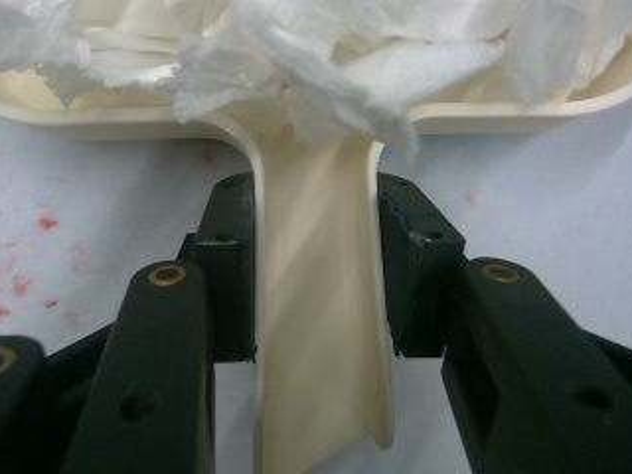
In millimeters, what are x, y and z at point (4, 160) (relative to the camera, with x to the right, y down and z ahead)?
(-83, -20, 108)

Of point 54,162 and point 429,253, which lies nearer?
point 429,253

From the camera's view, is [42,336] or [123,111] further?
[42,336]

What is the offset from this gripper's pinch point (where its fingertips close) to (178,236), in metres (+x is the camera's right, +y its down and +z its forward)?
(-0.034, 0.004, 0.003)

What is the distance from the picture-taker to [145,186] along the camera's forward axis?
4.36 inches

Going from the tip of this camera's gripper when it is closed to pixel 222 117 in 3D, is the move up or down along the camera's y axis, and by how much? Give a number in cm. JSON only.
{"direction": "up", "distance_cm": 2.0}

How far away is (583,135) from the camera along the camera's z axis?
0.12m

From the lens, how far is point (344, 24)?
75 mm

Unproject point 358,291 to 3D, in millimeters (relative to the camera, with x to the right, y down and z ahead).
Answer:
(9, 12, 96)

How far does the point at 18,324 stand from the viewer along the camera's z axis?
105 mm

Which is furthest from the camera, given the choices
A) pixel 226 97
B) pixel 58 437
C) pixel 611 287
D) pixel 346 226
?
pixel 611 287

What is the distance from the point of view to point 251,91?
0.08 m

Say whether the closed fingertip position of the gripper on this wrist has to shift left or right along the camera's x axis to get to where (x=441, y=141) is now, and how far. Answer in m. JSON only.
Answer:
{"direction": "right", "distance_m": 0.036}

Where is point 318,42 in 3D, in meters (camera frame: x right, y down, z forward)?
(0.000, -0.033, 0.072)

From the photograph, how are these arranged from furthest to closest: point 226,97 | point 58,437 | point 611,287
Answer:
point 611,287
point 226,97
point 58,437

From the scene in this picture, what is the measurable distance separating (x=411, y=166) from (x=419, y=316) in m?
0.05

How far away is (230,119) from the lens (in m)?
0.09

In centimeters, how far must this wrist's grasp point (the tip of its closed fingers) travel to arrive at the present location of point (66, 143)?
6.8

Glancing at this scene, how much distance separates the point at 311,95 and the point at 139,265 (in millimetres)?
66

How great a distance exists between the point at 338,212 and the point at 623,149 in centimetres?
8.5

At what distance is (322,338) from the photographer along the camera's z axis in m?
0.09

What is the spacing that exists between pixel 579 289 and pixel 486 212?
0.107 feet

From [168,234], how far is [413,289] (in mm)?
67

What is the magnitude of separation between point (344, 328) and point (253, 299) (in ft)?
0.08

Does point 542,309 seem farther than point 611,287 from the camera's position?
No

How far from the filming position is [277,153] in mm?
101

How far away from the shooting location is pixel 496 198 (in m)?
0.12
